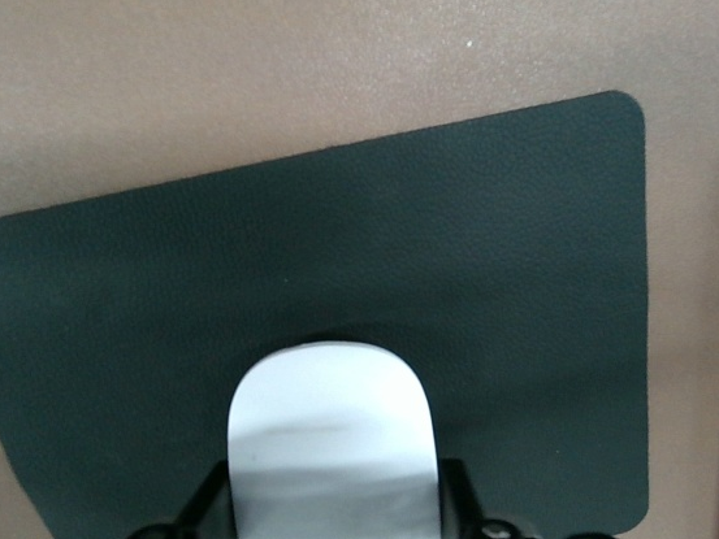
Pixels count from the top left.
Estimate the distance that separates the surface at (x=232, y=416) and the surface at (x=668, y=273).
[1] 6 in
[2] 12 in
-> [1] 6 in
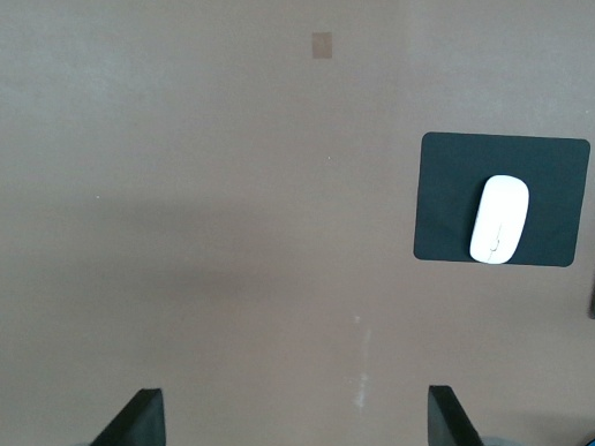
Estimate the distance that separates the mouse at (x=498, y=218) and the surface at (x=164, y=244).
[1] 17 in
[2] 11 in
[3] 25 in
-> [1] 17 in
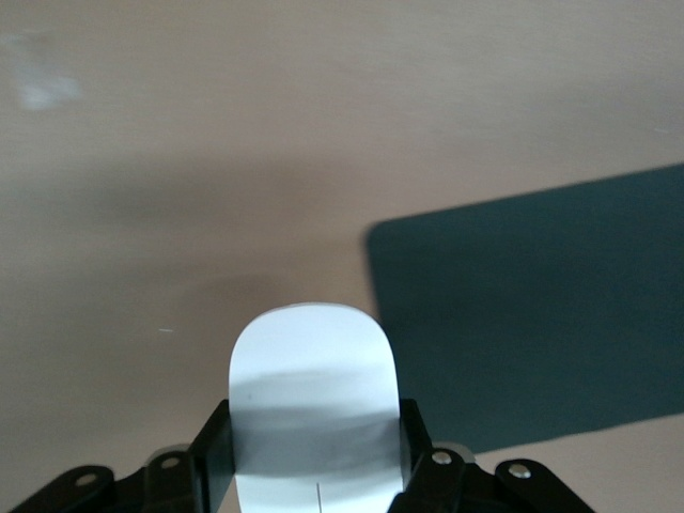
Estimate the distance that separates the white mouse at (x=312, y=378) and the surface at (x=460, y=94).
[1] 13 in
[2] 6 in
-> [2] 6 in
